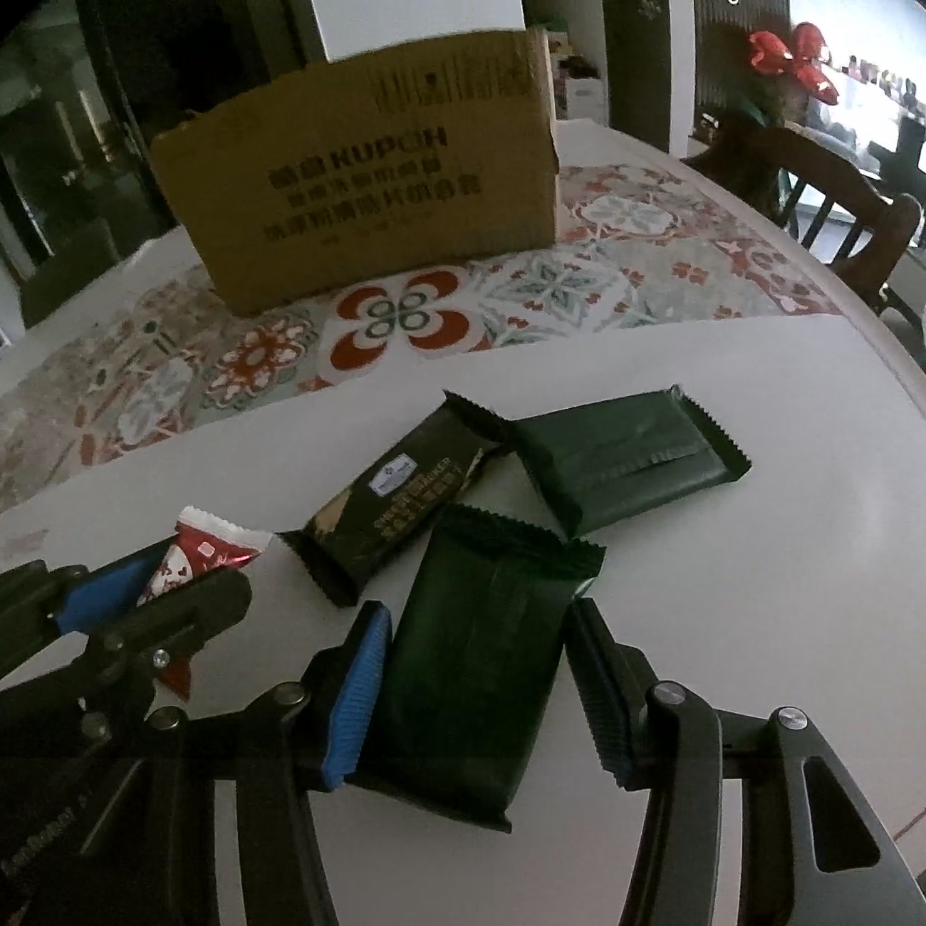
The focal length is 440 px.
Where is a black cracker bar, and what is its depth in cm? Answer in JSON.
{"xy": [394, 496], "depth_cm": 15.4}
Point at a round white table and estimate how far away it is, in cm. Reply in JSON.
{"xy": [828, 570], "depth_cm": 12.4}
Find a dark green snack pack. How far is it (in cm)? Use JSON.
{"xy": [483, 663], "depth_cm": 10.3}
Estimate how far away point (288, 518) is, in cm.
16.6
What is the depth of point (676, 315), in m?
0.205
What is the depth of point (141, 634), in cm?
7.9
